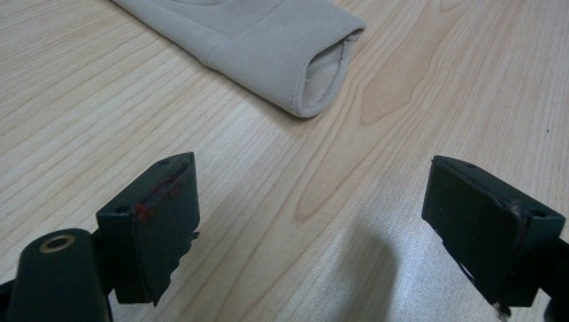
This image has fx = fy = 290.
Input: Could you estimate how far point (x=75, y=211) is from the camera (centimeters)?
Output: It's about 10.5 cm away.
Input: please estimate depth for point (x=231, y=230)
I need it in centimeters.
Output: Approximately 10.8 cm.
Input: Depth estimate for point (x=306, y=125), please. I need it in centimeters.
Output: 13.7 cm, roughly.
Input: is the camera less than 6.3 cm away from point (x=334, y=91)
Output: no
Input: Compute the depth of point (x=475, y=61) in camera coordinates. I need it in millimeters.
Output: 176 mm, roughly.
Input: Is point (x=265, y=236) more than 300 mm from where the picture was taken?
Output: no
